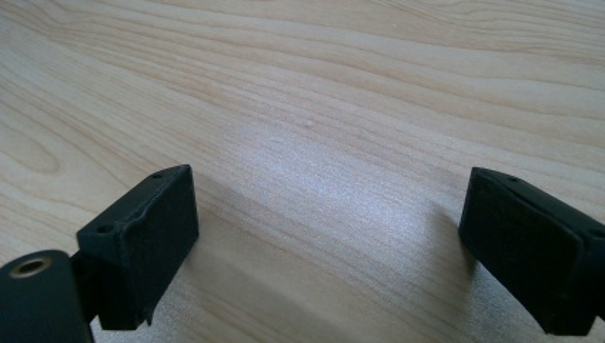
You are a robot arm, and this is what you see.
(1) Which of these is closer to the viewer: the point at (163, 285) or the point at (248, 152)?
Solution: point at (163, 285)
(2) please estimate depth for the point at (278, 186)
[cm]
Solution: 11.0
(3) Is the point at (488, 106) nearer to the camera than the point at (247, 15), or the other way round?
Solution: point at (488, 106)
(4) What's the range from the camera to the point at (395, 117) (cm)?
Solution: 12.2
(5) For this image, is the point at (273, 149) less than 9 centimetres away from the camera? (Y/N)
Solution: N
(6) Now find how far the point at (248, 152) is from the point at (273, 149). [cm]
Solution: 0.9
